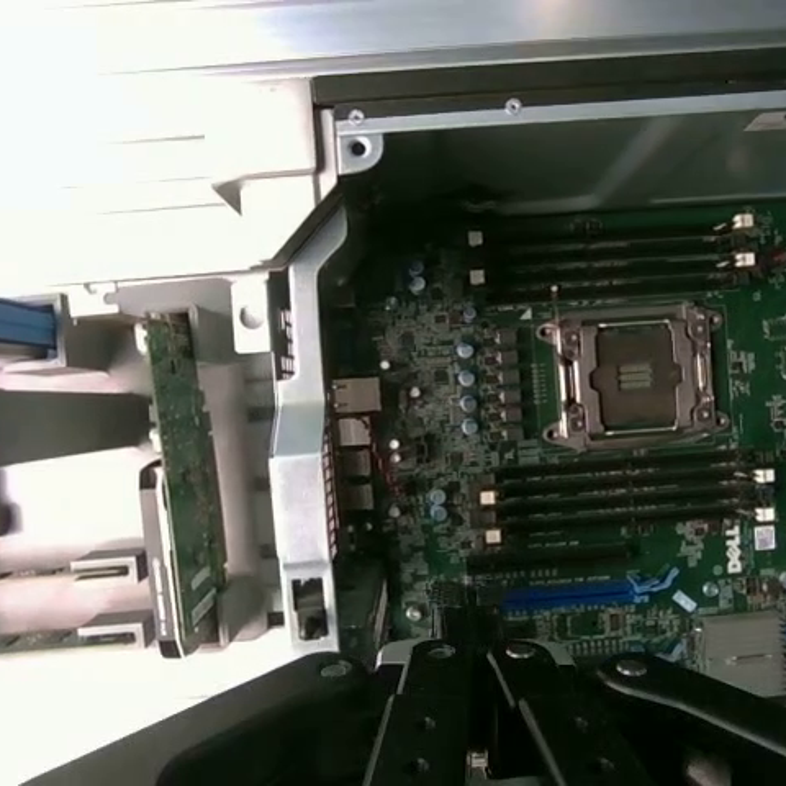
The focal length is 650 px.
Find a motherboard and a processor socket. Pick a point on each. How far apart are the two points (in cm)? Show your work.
Motherboard: at (609, 421), depth ≈ 35.4 cm
Processor socket: at (636, 380), depth ≈ 35.4 cm
Difference in the image plane ≈ 2.7 cm
Depth difference = 35.4 - 35.4 = 0.0 cm
Distance = sqrt(difference in the image plane^2 + depth difference^2) = sqrt(2.7^2 + 0.0^2) = 2.7 cm
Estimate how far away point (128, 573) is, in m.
0.34
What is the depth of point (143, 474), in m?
0.30
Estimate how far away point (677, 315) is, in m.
0.35
